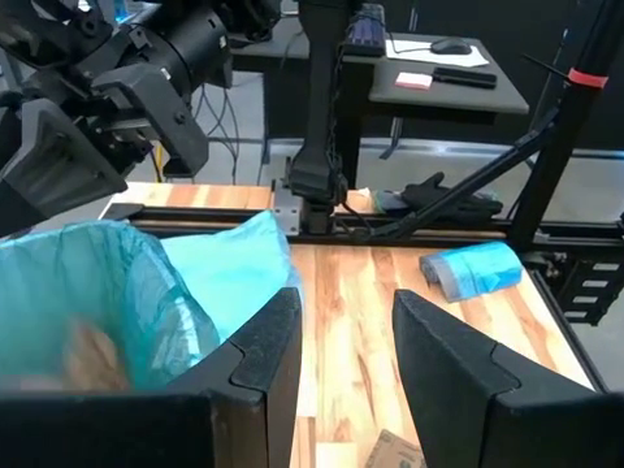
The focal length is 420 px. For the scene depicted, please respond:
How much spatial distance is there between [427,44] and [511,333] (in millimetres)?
1032

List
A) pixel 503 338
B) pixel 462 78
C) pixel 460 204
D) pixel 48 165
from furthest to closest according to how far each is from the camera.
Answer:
1. pixel 462 78
2. pixel 460 204
3. pixel 503 338
4. pixel 48 165

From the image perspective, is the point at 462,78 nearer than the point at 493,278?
No

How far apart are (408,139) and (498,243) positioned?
2381 mm

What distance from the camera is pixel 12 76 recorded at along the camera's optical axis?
233.5 cm

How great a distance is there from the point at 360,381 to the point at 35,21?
48.2cm

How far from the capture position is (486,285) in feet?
2.18

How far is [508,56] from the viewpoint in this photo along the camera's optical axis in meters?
2.61

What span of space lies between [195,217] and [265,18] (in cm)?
53.5

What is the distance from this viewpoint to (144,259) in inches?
11.19

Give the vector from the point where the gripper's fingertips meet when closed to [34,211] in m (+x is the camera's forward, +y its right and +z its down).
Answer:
(0.113, -0.158, -0.032)

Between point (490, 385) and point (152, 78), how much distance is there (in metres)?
0.19

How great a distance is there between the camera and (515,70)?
2666mm

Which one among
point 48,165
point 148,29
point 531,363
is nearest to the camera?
point 531,363

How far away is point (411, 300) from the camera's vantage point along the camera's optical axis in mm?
97

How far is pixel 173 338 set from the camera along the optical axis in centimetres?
24.2

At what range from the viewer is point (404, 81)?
3.388ft

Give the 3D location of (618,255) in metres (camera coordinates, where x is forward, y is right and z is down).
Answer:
(0.750, 0.553, 0.039)

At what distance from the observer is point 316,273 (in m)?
0.69

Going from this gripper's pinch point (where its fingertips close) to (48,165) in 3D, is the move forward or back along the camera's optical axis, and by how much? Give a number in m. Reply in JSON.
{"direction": "forward", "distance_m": 0.114}

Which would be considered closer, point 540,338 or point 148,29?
point 148,29

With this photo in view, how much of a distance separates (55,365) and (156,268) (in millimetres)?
141

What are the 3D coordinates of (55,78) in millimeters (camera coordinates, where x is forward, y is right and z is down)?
(246, -150, -90)

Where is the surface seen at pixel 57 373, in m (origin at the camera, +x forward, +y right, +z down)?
(0.331, -0.201, 0.111)

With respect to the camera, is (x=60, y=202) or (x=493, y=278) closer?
(x=60, y=202)

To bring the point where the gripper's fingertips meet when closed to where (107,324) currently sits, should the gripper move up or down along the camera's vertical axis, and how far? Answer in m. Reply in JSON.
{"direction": "down", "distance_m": 0.052}

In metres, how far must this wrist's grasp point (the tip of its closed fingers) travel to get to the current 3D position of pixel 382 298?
0.56
